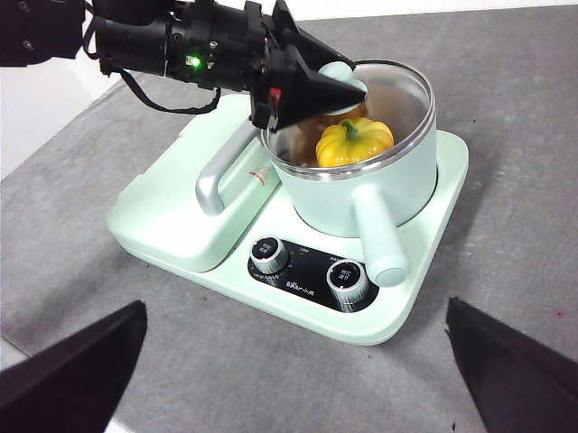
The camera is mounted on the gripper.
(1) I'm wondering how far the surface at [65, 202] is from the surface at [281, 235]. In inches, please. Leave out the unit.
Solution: 17.5
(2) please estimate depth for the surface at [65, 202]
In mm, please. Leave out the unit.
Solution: 670
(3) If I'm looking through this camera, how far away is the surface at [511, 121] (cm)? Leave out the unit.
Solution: 49.8
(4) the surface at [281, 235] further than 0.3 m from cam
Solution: yes
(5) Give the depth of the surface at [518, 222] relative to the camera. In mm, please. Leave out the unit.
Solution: 407
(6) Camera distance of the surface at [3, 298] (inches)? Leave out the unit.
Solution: 22.1
